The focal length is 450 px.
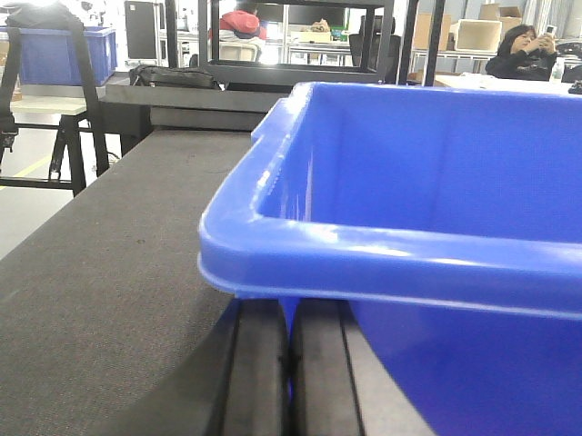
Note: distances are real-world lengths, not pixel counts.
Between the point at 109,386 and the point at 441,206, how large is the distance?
0.319 metres

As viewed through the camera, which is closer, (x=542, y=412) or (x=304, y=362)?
(x=304, y=362)

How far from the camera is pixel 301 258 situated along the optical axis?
10.2cm

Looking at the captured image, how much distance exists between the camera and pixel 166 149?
846mm

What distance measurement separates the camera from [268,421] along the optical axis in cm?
6.5

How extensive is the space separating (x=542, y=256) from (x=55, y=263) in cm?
46.1

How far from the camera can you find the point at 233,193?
13.3 cm

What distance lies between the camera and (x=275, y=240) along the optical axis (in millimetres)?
107

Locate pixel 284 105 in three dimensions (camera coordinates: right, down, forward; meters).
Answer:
(0.002, -0.059, 0.286)

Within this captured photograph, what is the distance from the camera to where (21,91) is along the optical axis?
143.1 centimetres

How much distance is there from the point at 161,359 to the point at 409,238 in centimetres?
28.3

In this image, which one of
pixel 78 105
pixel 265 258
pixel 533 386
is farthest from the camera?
pixel 78 105

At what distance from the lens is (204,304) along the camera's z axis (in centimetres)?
40.4

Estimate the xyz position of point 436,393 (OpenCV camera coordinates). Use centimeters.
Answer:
(5.7, 7.2, 16.6)

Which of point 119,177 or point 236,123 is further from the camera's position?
point 236,123

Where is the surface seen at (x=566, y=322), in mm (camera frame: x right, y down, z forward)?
(78, 34, 124)

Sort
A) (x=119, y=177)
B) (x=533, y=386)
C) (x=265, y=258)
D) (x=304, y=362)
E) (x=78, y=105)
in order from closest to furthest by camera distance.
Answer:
(x=304, y=362) → (x=265, y=258) → (x=533, y=386) → (x=119, y=177) → (x=78, y=105)

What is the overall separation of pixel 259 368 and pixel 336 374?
1.3cm

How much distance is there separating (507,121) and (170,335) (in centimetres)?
34.0

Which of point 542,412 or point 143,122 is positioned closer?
point 542,412

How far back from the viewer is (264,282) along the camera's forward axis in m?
0.102

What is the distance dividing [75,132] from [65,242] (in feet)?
3.232

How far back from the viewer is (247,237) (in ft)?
0.356
